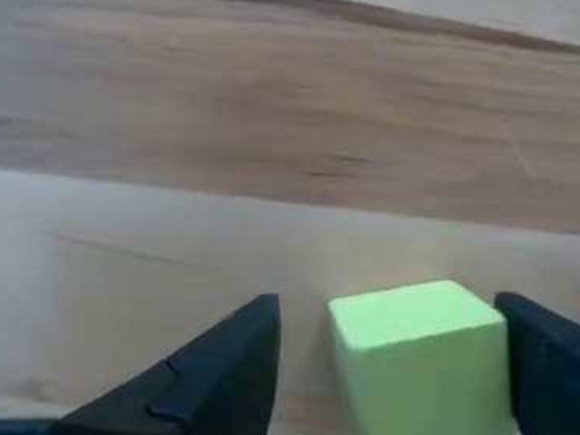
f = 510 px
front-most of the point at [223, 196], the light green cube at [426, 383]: The light green cube at [426, 383].
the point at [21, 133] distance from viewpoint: 10.8 centimeters.
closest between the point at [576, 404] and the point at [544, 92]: The point at [576, 404].
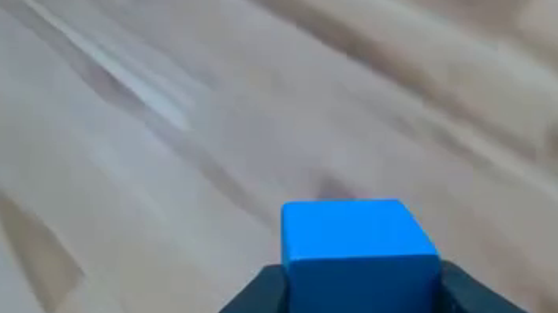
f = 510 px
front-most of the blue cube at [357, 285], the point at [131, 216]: The blue cube at [357, 285].
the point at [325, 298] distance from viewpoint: 9.7 centimeters.
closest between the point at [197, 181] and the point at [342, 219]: The point at [342, 219].
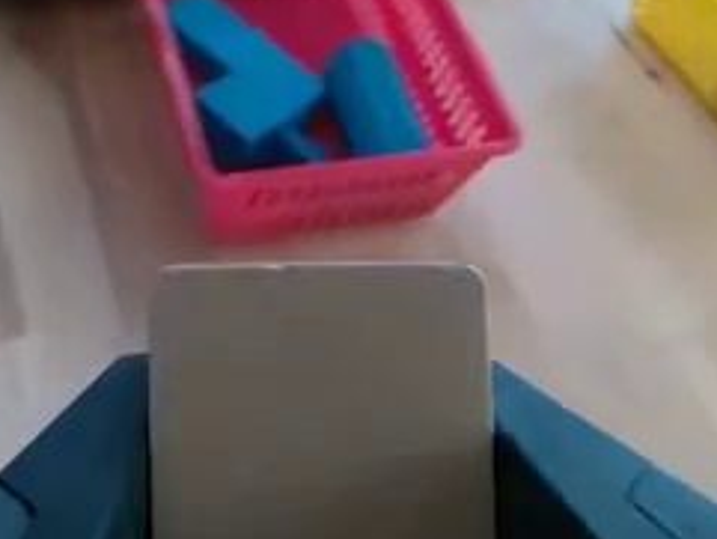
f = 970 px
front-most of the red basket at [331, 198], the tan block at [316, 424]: The tan block.
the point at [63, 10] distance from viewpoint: 40.0 centimeters.
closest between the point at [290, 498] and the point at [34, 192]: The point at [290, 498].
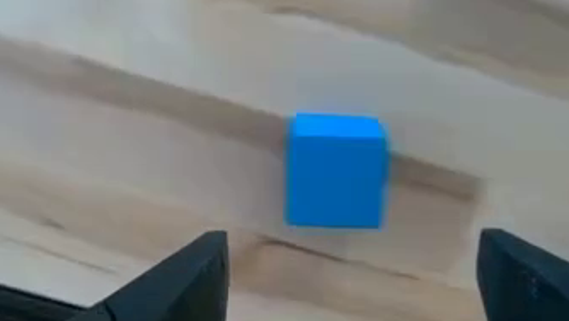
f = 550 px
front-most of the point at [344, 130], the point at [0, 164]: The point at [344, 130].
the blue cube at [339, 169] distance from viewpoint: 17.2 centimeters.
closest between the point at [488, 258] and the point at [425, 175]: The point at [488, 258].
